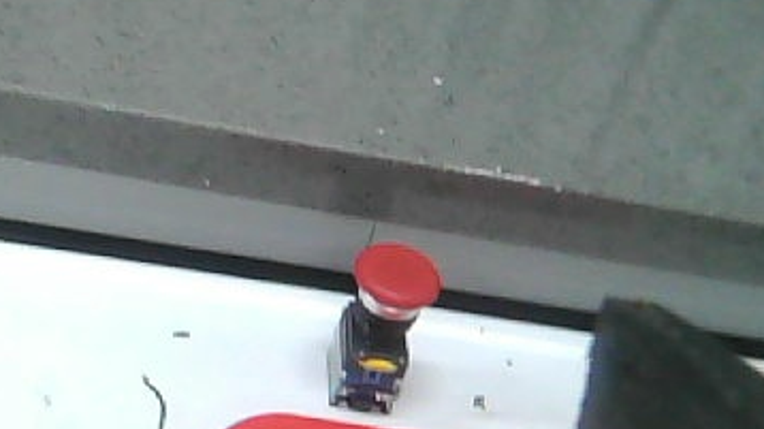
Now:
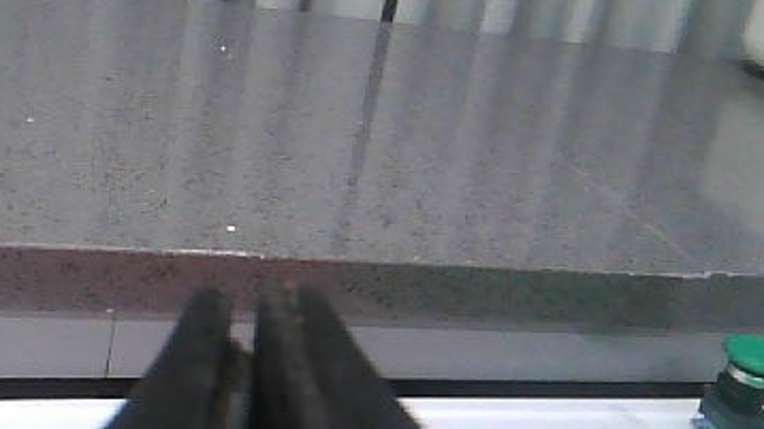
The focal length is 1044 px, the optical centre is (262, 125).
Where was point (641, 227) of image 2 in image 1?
out of view
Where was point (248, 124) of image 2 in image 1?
out of view
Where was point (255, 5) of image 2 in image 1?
out of view
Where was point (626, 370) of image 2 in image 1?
out of view
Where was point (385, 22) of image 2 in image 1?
out of view
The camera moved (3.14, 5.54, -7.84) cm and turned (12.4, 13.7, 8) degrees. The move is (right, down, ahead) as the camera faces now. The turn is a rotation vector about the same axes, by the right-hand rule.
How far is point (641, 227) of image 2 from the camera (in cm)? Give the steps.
Same point in image 1: out of view, so can't triangulate
Depth ~ 74.1 cm
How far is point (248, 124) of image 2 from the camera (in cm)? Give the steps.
Same point in image 1: out of view, so can't triangulate
Depth ~ 81.1 cm
